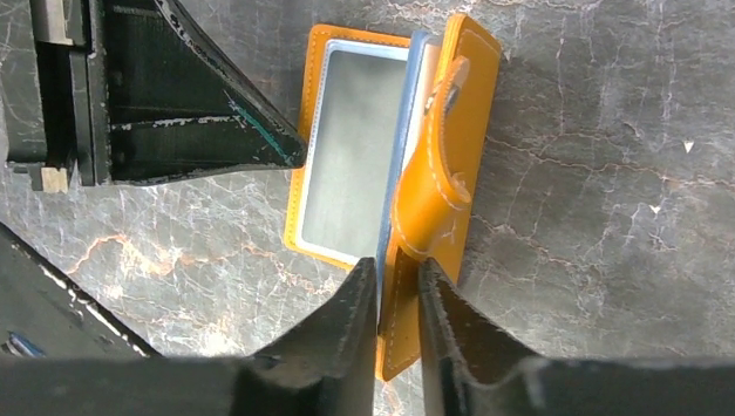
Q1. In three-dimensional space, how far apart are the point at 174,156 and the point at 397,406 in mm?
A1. 144

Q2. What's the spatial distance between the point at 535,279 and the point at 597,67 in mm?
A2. 82

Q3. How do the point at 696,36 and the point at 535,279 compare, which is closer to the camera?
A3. point at 696,36

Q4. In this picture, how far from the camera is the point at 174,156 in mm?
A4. 205

